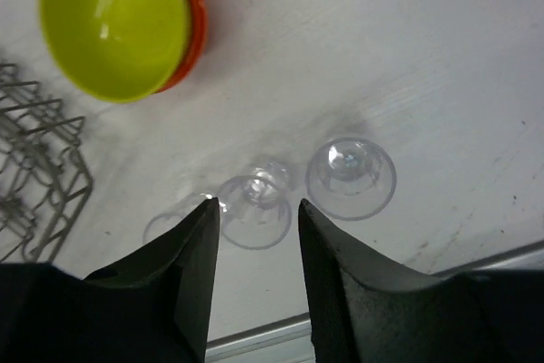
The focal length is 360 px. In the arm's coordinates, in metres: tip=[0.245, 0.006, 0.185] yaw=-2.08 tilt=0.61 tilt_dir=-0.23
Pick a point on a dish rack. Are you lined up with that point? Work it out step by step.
Dish rack: at (26, 180)
Where the gripper would land if lowered straight down: (296, 111)
Offset right in the picture ≈ -0.295 m
Offset up in the picture ≈ -0.087 m
Picture right, in the arm's axes = (cos(yaw), sin(yaw)) = (cos(-2.08), sin(-2.08)) = (-0.487, -0.873)
Picture up, in the arm's axes = (-sin(yaw), cos(yaw)) = (0.873, -0.487)
Move = offset right × picture right + offset up × picture up = -0.295 × (-0.487, -0.873) + (-0.087) × (0.873, -0.487) = (0.068, 0.300) m
New position = tip + move = (0.245, 0.006) + (0.068, 0.300) = (0.313, 0.306) m
Length of the move = √(0.068² + 0.300²) = 0.308 m
Lined up (within 0.02 m)? 0.308 ≥ 0.02, so no
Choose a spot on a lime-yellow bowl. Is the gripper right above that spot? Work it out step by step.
Lime-yellow bowl: at (116, 18)
Where the gripper would land if lowered straight down: (296, 111)
Offset right in the picture ≈ -0.138 m
Offset up in the picture ≈ 0.077 m
Picture right, in the arm's axes = (cos(yaw), sin(yaw)) = (cos(-2.08), sin(-2.08)) = (-0.487, -0.873)
Picture up, in the arm's axes = (-sin(yaw), cos(yaw)) = (0.873, -0.487)
Move = offset right × picture right + offset up × picture up = -0.138 × (-0.487, -0.873) + 0.077 × (0.873, -0.487) = (0.134, 0.083) m
New position = tip + move = (0.245, 0.006) + (0.134, 0.083) = (0.379, 0.089) m
Length of the move = √(0.134² + 0.083²) = 0.158 m
Lined up (within 0.02 m)? 0.158 ≥ 0.02, so no
